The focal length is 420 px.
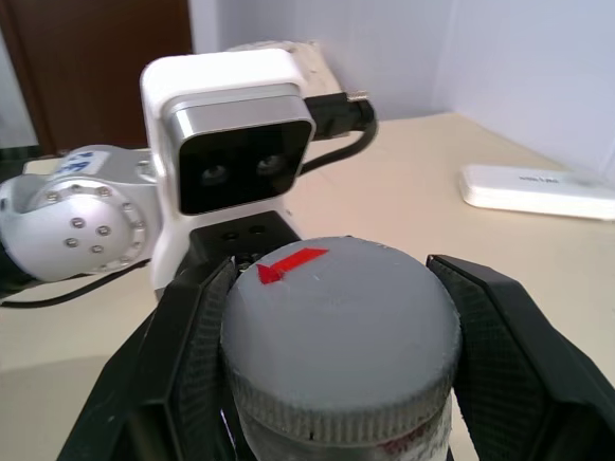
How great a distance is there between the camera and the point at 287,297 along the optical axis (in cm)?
8.3

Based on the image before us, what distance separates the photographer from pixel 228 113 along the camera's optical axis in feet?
0.367

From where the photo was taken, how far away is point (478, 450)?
0.075 m

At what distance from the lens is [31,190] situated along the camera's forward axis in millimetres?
188

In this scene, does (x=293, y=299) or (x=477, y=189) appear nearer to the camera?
(x=293, y=299)

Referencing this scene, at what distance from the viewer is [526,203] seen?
1.662 feet

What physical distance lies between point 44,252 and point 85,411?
15.1cm

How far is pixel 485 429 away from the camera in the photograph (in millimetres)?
73

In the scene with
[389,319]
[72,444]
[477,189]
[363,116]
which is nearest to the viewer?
[72,444]

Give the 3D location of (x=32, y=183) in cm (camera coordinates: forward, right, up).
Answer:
(19.1, -12.9, 2.2)

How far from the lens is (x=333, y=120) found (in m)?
0.141

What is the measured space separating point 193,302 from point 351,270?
3.4cm

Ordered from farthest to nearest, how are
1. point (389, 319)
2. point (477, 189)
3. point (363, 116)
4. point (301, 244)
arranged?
1. point (477, 189)
2. point (363, 116)
3. point (301, 244)
4. point (389, 319)

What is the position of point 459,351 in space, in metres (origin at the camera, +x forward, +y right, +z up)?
(0.077, 0.028, -0.023)

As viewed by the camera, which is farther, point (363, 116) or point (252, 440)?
point (363, 116)

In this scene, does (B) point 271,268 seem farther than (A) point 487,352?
Yes

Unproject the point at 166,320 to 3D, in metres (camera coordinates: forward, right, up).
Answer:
(0.069, -0.024, -0.015)

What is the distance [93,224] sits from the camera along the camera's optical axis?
0.183 meters

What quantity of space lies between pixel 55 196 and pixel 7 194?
0.023 meters

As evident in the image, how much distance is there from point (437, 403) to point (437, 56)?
929mm

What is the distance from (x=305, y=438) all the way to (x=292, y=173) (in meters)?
0.091

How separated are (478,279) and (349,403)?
0.112ft

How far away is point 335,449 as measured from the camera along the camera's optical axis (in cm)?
6.8
